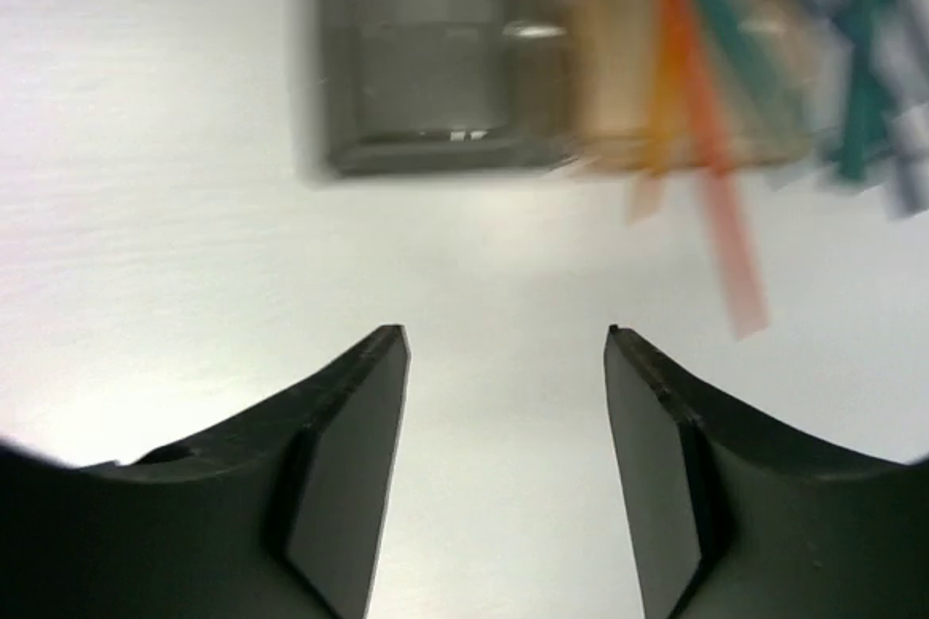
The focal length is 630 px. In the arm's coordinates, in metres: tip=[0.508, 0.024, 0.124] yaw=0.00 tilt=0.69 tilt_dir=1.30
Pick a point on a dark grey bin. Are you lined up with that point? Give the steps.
Dark grey bin: pixel (421, 49)
Where the gripper would land if lowered straight down: (447, 249)
Offset right in the image ≈ -0.008 m
Offset up in the image ≈ 0.080 m
Image right, in the arm's axes = (cos(yaw), sin(yaw)) = (cos(0.00), sin(0.00)) = (1.000, 0.000)
Image up, in the arm's axes = (-sin(yaw), cos(yaw)) = (0.000, 1.000)
Move = offset right × image right + offset up × image up = -0.008 × (1.000, 0.000) + 0.080 × (0.000, 1.000) = (-0.008, 0.080) m
Goal = tip + move = (0.508, 0.024) + (-0.008, 0.080) = (0.500, 0.104) m
Distance to move = √((-0.008)² + 0.080²) = 0.080 m
Lined up (within 0.02 m)? 0.080 ≥ 0.02, so no
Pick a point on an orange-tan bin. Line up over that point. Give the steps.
Orange-tan bin: pixel (613, 81)
Where the gripper would land if lowered straight down: (447, 249)
Offset right in the image ≈ 0.071 m
Offset up in the image ≈ 0.068 m
Image right, in the arm's axes = (cos(yaw), sin(yaw)) = (cos(0.00), sin(0.00)) = (1.000, 0.000)
Image up, in the arm's axes = (-sin(yaw), cos(yaw)) = (0.000, 1.000)
Move = offset right × image right + offset up × image up = 0.071 × (1.000, 0.000) + 0.068 × (0.000, 1.000) = (0.071, 0.068) m
Goal = tip + move = (0.508, 0.024) + (0.071, 0.068) = (0.579, 0.092) m
Distance to move = √(0.071² + 0.068²) = 0.098 m
Already lined up (within 0.02 m)? 0.098 ≥ 0.02, so no
